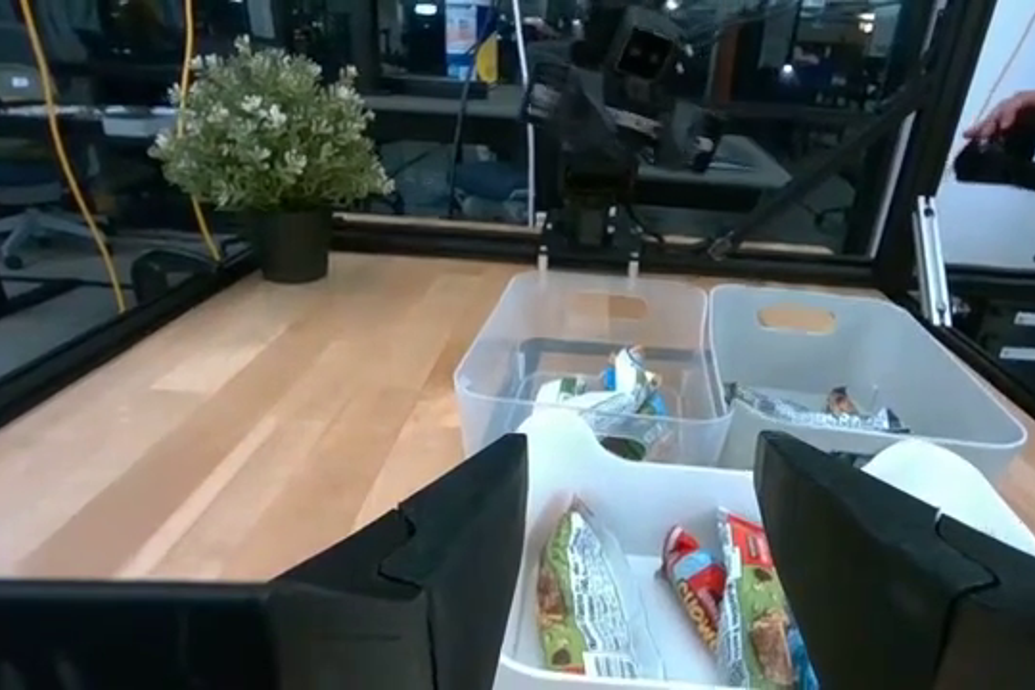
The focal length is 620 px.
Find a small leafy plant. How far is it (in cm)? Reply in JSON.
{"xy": [265, 150], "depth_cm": 54.5}
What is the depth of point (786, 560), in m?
0.093
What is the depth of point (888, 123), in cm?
66.7
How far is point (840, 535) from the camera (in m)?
0.077
